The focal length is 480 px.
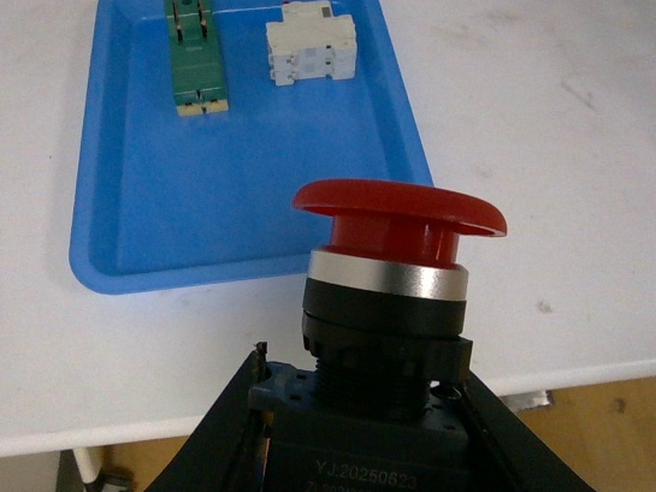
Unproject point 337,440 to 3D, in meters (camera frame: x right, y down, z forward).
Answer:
(0.001, 0.029, 0.072)

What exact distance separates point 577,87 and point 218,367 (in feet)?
1.323

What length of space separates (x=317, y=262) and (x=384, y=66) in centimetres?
36.7

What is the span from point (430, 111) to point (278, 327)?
0.236 metres

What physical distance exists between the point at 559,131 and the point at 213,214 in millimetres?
305

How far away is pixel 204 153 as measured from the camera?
399 millimetres

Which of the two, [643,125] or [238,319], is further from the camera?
[643,125]

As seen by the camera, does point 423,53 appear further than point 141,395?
Yes

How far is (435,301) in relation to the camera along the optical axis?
78mm

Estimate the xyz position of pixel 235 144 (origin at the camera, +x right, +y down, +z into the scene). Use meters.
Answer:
(-0.079, -0.085, 0.404)

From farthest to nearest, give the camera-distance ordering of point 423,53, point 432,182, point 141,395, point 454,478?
1. point 423,53
2. point 432,182
3. point 141,395
4. point 454,478

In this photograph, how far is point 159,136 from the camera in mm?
406

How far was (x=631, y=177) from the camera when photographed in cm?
40.9

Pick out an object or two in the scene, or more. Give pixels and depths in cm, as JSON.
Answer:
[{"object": "button", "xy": [399, 214], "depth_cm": 7.7}, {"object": "table", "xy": [5, 319], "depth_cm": 32.9}]

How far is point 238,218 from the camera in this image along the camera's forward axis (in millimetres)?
372

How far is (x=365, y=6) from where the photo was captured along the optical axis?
1.474 ft

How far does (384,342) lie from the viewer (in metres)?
0.075

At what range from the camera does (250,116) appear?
41.8cm
